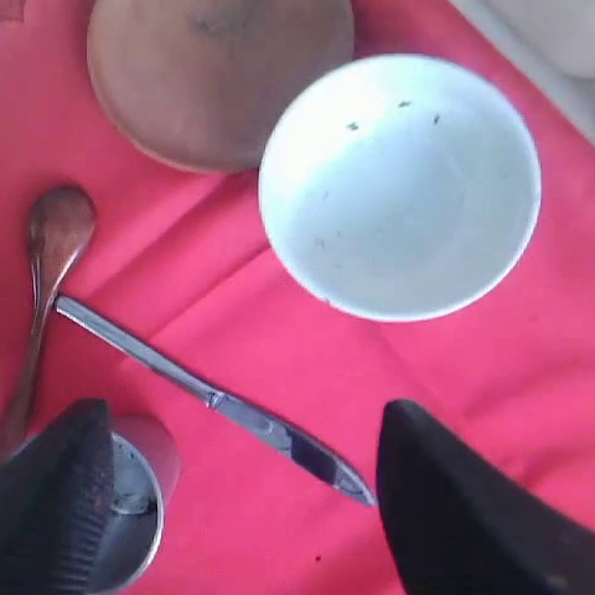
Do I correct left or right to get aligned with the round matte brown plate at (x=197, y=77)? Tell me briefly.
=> Looks like left.
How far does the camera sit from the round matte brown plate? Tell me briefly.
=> 13.8 inches or so.
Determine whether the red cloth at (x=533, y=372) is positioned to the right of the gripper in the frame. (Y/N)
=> Y
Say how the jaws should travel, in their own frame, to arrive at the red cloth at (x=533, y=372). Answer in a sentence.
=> Go 6.0 inches to the right, 3.4 inches down and 7.0 inches forward.
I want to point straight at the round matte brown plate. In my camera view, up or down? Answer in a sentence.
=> It has to go up to point at the round matte brown plate.
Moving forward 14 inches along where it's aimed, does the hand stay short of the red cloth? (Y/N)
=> N
